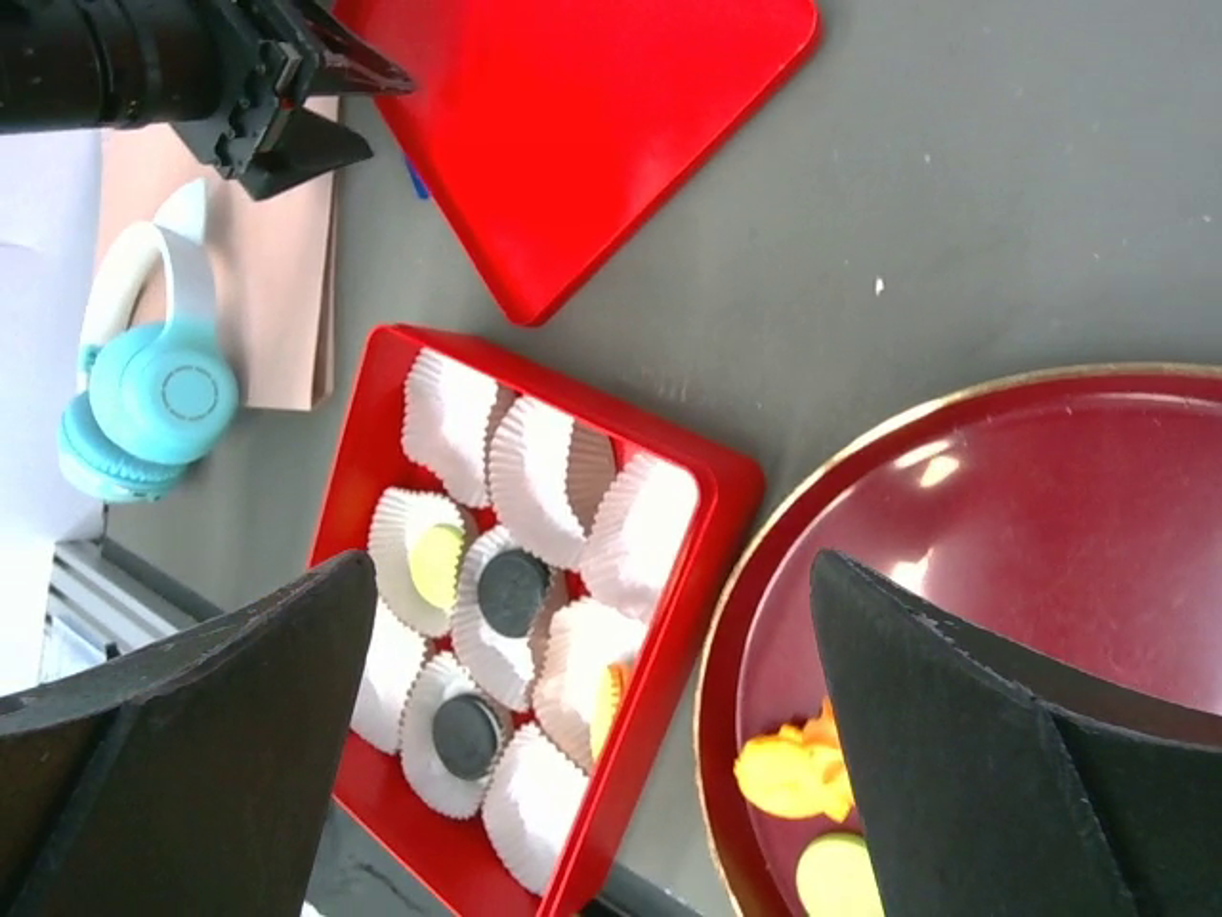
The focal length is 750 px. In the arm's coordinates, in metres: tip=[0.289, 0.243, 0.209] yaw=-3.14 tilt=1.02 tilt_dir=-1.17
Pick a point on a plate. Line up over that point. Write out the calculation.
Plate: at (1024, 501)
Going straight down, the gripper lands at: (838, 525)
Offset right in the image ≈ 0.069 m
Offset up in the image ≈ 0.011 m
Image right, in the arm's axes = (cos(yaw), sin(yaw)) = (cos(-3.14), sin(-3.14)) = (-1.000, -0.002)
Image up, in the arm's axes = (-sin(yaw), cos(yaw)) = (0.002, -1.000)
Move = offset right × image right + offset up × image up = 0.069 × (-1.000, -0.002) + 0.011 × (0.002, -1.000) = (-0.069, -0.011) m
New position = tip + move = (0.289, 0.243) + (-0.069, -0.011) = (0.220, 0.232) m
Length of the move = √((-0.069)² + (-0.011)²) = 0.070 m
Lined up already (within 0.02 m)? 0.070 ≥ 0.02, so no
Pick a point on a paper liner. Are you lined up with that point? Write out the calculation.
Paper liner: at (548, 467)
Going straight down, the gripper lands at: (838, 525)
Offset right in the image ≈ -0.133 m
Offset up in the image ≈ 0.024 m
Image right, in the arm's axes = (cos(yaw), sin(yaw)) = (cos(-3.14), sin(-3.14)) = (-1.000, -0.002)
Image up, in the arm's axes = (-sin(yaw), cos(yaw)) = (0.002, -1.000)
Move = offset right × image right + offset up × image up = -0.133 × (-1.000, -0.002) + 0.024 × (0.002, -1.000) = (0.133, -0.024) m
New position = tip + move = (0.289, 0.243) + (0.133, -0.024) = (0.422, 0.219) m
Length of the move = √(0.133² + (-0.024)²) = 0.135 m
Lined up (within 0.02 m)? 0.135 ≥ 0.02, so no
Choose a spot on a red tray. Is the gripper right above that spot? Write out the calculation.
Red tray: at (451, 858)
Going straight down, the gripper lands at: (838, 525)
Offset right in the image ≈ -0.187 m
Offset up in the image ≈ -0.176 m
Image right, in the arm's axes = (cos(yaw), sin(yaw)) = (cos(-3.14), sin(-3.14)) = (-1.000, -0.002)
Image up, in the arm's axes = (-sin(yaw), cos(yaw)) = (0.002, -1.000)
Move = offset right × image right + offset up × image up = -0.187 × (-1.000, -0.002) + (-0.176) × (0.002, -1.000) = (0.187, 0.176) m
New position = tip + move = (0.289, 0.243) + (0.187, 0.176) = (0.476, 0.419) m
Length of the move = √(0.187² + 0.176²) = 0.257 m
Lined up (within 0.02 m)? 0.257 ≥ 0.02, so no
